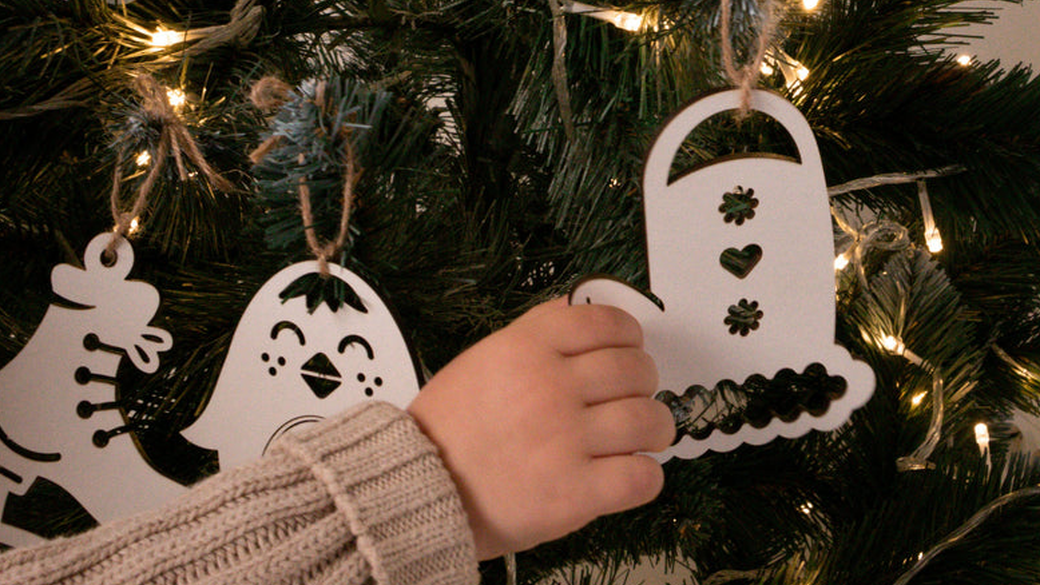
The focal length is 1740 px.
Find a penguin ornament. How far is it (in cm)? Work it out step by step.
Pixel: (304, 362)
Edges: (191, 441), (382, 305)
Span in the image = sqrt((382 - 191)**2 + (441 - 305)**2) = 234 px
True span ~ 7.0 cm
Depth = focal length * true span / span in the image = 1740 * 7.0 / 234 = 52.1 cm
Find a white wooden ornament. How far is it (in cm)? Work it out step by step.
Pixel: (738, 273)
Edges: (714, 95), (761, 440)
Span in the image = sqrt((761 - 714)**2 + (440 - 95)**2) = 348 px
True span ~ 9.8 cm
Depth = focal length * true span / span in the image = 1740 * 9.8 / 348 = 49.0 cm
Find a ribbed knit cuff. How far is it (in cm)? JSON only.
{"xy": [399, 529], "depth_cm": 44.5}
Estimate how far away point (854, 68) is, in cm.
60.5
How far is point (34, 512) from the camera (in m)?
0.579
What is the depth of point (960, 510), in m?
0.607
